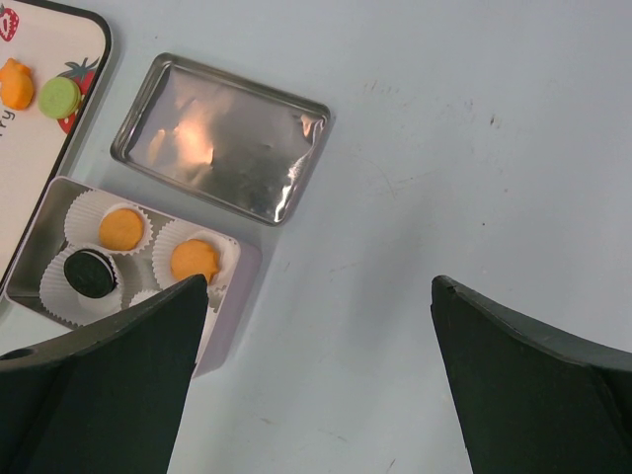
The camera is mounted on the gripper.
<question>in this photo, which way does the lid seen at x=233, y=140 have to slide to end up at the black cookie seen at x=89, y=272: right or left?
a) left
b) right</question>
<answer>a</answer>
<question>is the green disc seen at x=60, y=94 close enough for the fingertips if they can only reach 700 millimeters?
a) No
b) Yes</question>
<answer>b</answer>
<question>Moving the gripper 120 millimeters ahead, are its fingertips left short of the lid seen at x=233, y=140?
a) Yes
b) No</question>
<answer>a</answer>
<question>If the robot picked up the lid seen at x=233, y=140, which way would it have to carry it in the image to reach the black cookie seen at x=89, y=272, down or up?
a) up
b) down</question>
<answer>b</answer>
